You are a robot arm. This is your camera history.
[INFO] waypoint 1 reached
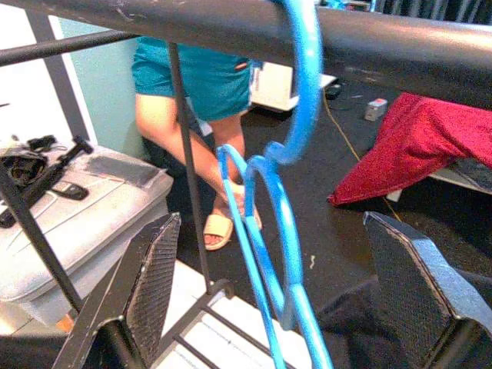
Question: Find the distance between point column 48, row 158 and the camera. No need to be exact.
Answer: approx. 101 centimeters

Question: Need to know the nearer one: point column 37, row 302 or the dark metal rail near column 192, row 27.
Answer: the dark metal rail near column 192, row 27

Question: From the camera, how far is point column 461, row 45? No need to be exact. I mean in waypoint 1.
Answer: approx. 8 centimeters

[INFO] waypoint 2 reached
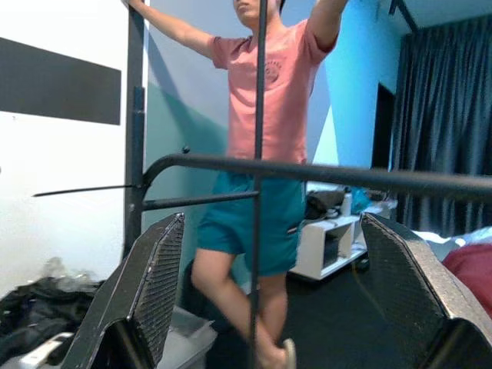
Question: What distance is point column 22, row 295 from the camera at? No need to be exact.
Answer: approx. 86 centimeters

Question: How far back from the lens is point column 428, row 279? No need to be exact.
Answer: approx. 7 centimeters

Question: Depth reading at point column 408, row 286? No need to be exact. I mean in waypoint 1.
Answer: approx. 8 centimeters

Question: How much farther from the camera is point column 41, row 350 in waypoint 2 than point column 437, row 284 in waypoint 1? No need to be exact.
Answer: 74 centimeters

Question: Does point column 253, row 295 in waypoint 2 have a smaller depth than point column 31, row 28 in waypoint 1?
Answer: yes

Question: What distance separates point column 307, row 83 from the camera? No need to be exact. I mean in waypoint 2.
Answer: approx. 96 centimeters

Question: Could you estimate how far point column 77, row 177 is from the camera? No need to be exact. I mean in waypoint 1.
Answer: approx. 96 centimeters

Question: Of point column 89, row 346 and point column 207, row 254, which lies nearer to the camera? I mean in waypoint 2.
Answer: point column 89, row 346

